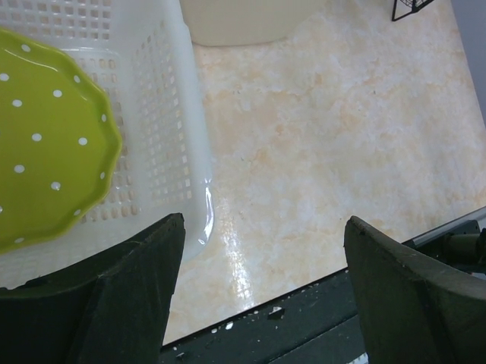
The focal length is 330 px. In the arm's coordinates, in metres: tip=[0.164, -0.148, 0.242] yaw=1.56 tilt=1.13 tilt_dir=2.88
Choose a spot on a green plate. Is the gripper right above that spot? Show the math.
Green plate: pixel (29, 140)
Spot straight below the gripper: (161, 237)
Gap right in the picture ~ -0.127 m
Gap up in the picture ~ 0.084 m
Picture right, in the arm's axes = (cos(yaw), sin(yaw)) = (cos(1.56), sin(1.56)) = (0.011, 1.000)
Picture up, in the arm's axes = (-sin(yaw), cos(yaw)) = (-1.000, 0.011)
Move = gap right * picture right + gap up * picture up = -0.127 * (0.011, 1.000) + 0.084 * (-1.000, 0.011) = (-0.085, -0.126) m
Goal = tip + move = (0.164, -0.148) + (-0.085, -0.126) = (0.079, -0.274) m
Length of the move = sqrt((-0.085)**2 + (-0.126)**2) = 0.152 m
Lined up (within 0.02 m)? 0.152 >= 0.02, so no
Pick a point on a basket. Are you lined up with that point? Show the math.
Basket: pixel (124, 38)
Spot straight below the gripper: (161, 237)
Gap right in the picture ~ -0.056 m
Gap up in the picture ~ 0.202 m
Picture right, in the arm's axes = (cos(yaw), sin(yaw)) = (cos(1.56), sin(1.56)) = (0.011, 1.000)
Picture up, in the arm's axes = (-sin(yaw), cos(yaw)) = (-1.000, 0.011)
Move = gap right * picture right + gap up * picture up = -0.056 * (0.011, 1.000) + 0.202 * (-1.000, 0.011) = (-0.203, -0.054) m
Goal = tip + move = (0.164, -0.148) + (-0.203, -0.054) = (-0.039, -0.202) m
Length of the move = sqrt((-0.203)**2 + (-0.054)**2) = 0.210 m
Lined up (within 0.02 m)? 0.210 >= 0.02, so no
